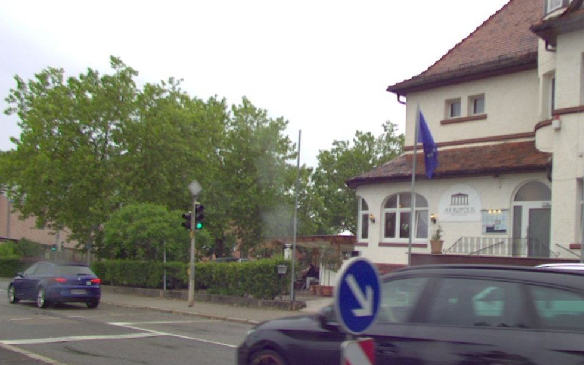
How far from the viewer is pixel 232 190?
35.9 m

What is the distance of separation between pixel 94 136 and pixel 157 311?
59.8ft

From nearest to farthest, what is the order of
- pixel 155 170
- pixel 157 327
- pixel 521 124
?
pixel 157 327, pixel 521 124, pixel 155 170

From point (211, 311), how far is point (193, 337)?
6.33 meters

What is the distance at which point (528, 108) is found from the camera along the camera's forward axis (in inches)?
796

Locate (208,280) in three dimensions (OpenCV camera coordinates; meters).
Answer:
(-2.93, 3.42, 21.18)

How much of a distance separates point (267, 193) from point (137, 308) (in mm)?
21757

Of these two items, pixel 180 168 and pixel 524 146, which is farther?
pixel 180 168

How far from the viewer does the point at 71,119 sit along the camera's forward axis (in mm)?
29865

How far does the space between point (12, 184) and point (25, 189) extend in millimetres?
1868

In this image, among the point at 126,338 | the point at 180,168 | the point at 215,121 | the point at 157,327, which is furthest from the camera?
the point at 215,121

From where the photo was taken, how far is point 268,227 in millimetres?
35380

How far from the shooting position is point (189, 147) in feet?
103

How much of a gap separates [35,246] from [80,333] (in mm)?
72500

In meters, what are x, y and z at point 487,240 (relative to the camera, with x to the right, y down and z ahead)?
(6.30, 1.81, 18.73)

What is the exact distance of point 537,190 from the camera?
17790 mm

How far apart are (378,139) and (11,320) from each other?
4638cm

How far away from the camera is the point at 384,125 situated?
56.2m

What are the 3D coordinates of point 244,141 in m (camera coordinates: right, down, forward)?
(-2.91, -2.41, 37.47)

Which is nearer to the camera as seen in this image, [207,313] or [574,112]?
[574,112]

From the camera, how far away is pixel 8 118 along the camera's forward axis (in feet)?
102

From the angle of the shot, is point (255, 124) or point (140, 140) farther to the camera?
point (255, 124)

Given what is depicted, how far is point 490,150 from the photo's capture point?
20579 millimetres
